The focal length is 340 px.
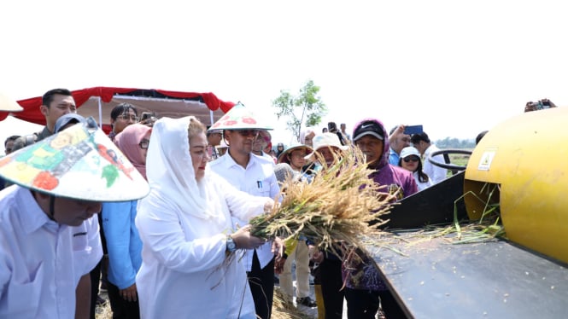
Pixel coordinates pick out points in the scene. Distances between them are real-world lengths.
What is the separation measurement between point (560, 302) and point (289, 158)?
3.83 meters

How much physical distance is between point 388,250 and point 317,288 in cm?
211

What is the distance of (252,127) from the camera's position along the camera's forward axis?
3070mm

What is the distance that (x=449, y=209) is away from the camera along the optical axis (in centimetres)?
233

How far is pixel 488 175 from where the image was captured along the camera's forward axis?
6.45 feet

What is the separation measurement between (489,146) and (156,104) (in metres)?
8.43

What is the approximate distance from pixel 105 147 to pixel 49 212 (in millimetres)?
410

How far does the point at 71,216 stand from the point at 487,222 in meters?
2.28

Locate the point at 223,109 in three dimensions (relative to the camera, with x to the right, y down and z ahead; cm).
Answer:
(-169, -139, 950)

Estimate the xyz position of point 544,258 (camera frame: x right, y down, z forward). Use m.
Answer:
(1.18, 0.45, 1.54)

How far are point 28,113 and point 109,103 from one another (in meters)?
2.07

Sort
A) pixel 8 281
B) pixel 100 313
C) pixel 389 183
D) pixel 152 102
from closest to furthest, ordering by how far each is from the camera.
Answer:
1. pixel 8 281
2. pixel 389 183
3. pixel 100 313
4. pixel 152 102

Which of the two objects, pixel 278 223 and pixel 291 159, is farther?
pixel 291 159

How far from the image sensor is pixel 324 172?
212 centimetres

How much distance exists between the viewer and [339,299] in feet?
10.1

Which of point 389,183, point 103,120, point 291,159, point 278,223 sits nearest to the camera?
point 278,223

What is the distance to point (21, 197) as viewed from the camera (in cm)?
141

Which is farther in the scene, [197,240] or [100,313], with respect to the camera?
[100,313]

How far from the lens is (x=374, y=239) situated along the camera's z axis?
1.98 meters

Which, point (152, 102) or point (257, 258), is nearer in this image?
point (257, 258)

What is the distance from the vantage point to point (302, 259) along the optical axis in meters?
4.78

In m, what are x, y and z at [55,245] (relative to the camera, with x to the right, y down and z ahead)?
(-1.03, 0.39, 1.54)

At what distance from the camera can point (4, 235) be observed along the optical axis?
1.34 m
